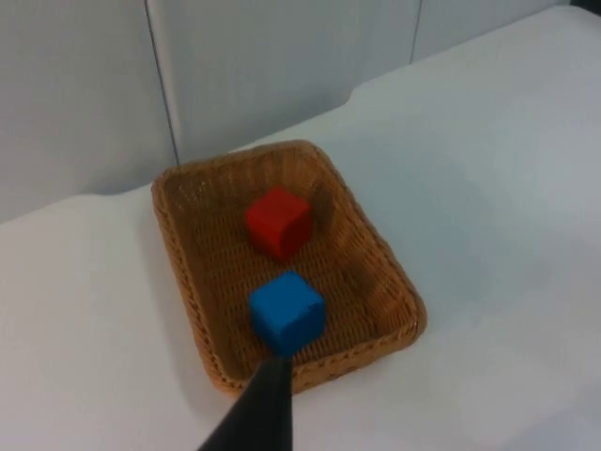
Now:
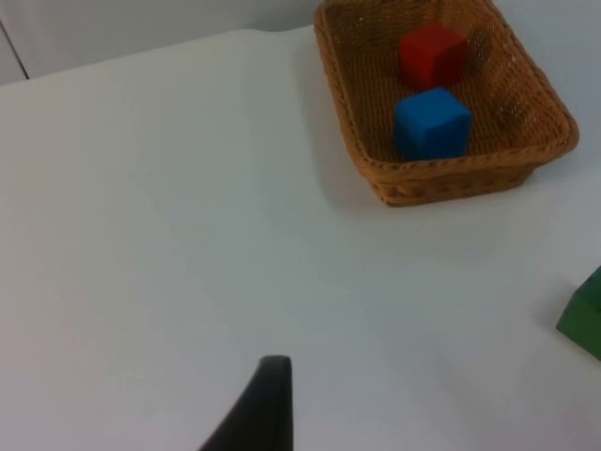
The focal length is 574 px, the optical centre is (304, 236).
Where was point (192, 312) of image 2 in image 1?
out of view
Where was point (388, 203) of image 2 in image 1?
hidden
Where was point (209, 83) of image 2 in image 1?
[45, 270]
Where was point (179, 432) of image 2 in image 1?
out of view
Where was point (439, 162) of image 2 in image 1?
[299, 370]
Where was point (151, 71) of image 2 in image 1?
out of view
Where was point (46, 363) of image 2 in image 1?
out of view
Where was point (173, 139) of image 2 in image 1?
[6, 353]
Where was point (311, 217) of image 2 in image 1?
[174, 434]
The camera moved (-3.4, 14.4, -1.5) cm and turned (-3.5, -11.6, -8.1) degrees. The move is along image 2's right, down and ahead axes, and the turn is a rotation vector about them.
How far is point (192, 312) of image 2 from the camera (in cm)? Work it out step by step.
Match in image 1: out of view, so can't triangulate
Estimated depth ≈ 46.6 cm
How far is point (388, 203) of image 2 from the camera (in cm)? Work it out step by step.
Match in image 1: hidden, so can't triangulate
Estimated depth ≈ 52.6 cm
